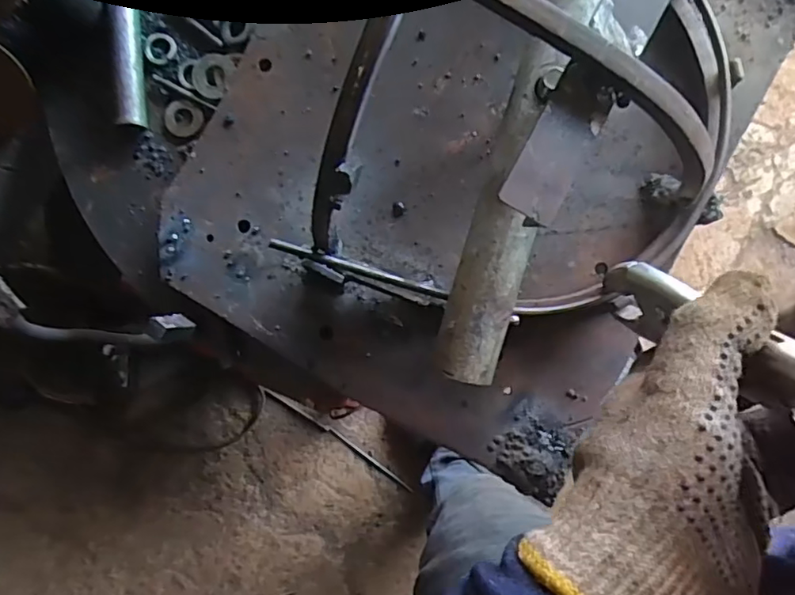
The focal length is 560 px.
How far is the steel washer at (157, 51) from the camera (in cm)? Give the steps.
Endpoints: (144, 49), (177, 49)
Physical size: about 2.1 cm
Apparent size = 177 - 144 = 33 px
Distance from the camera = focal length * physical size / apparent size = 560 * 2.1 / 33 = 35.6 cm
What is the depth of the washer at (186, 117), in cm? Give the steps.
Endpoints: (163, 119), (204, 119)
Physical size: about 2.6 cm
Apparent size = 204 - 163 = 41 px
Distance from the camera = focal length * physical size / apparent size = 560 * 2.6 / 41 = 35.5 cm
